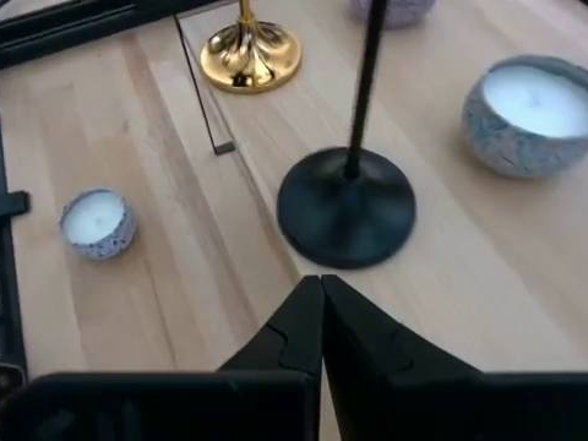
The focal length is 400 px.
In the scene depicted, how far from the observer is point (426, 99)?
23.7 centimetres

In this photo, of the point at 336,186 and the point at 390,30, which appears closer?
the point at 336,186

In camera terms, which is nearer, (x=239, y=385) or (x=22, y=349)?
(x=239, y=385)

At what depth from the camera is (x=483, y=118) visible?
0.633 feet

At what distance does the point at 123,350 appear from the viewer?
31.3 centimetres

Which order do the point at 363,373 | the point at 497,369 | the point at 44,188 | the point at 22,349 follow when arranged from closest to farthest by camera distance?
the point at 363,373 < the point at 497,369 < the point at 22,349 < the point at 44,188

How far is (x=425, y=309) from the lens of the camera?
172mm

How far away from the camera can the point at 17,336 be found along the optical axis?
0.32 metres

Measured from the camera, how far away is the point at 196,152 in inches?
16.28

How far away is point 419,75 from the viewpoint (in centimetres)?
24.8

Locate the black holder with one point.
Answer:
(347, 207)

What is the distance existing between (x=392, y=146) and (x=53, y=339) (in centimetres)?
30.7

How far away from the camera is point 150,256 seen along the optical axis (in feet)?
1.16

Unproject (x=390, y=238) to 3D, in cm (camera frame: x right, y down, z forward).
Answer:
(4.3, 0.8, 18.0)

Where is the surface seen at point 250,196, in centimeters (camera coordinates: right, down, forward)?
(-4.3, -2.3, 38.4)

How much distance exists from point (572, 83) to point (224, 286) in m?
0.27

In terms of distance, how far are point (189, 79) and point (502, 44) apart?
0.34 metres

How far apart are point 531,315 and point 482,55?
0.17 m
